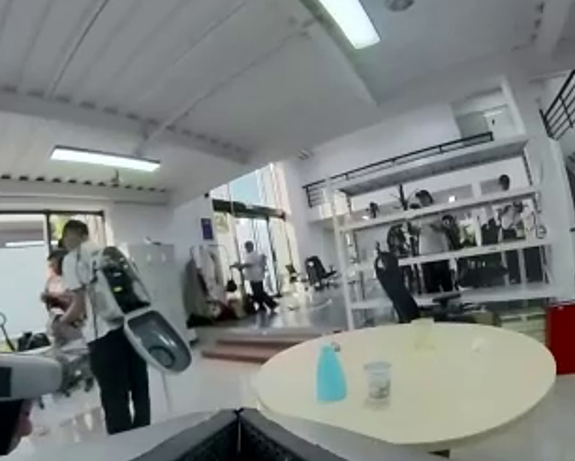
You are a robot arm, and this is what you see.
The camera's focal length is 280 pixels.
The surface at (x=211, y=332) appears at a camera distance of 4.5 meters.
The distance from the camera to the surface at (x=318, y=130) comes out to 3.6 meters.
The surface at (x=192, y=145) lies at a distance from the surface at (x=156, y=249) of about 1.8 meters.
The surface at (x=483, y=283) appears at a camera distance of 3.0 meters.
The distance between the lens and the surface at (x=156, y=249) is 4.2 meters.
